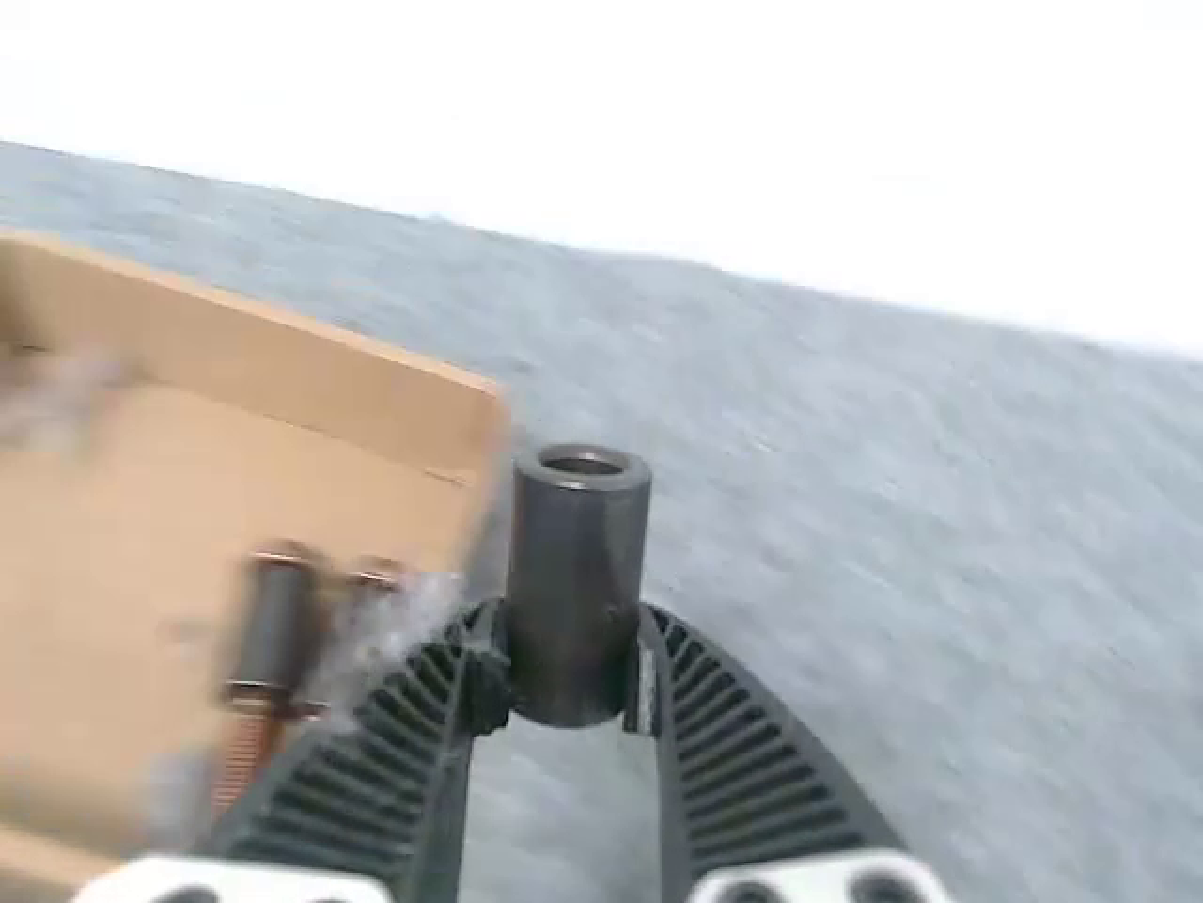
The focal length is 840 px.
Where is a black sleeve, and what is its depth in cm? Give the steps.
Position in the image: (579, 567)
Edge pixels: (506, 580), (639, 591)
Size in the image = sqrt((639 - 506)^2 + (591 - 580)^2) = 133 px
Physical size: about 1.8 cm
Distance = focal length * physical size / size in the image = 840 * 1.8 / 133 = 11.4 cm
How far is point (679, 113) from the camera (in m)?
0.387
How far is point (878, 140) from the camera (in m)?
0.394
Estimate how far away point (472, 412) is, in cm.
26.0
